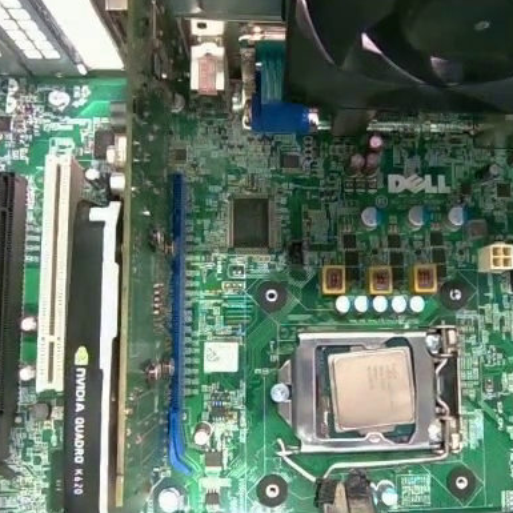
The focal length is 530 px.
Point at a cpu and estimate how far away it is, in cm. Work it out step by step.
Pixel: (373, 391)
Edge pixels: (331, 392), (413, 387)
Size in the image = √((413 − 331)² + (392 − 387)²) = 82 px
Physical size ≈ 3.2 cm
Depth = focal length × physical size ÷ size in the image = 530 × 3.2 ÷ 82 = 20.7 cm
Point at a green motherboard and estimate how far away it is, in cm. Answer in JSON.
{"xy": [288, 340], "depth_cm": 21.0}
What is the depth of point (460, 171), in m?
0.223
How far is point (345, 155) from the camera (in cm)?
21.9
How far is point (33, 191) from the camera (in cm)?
20.4
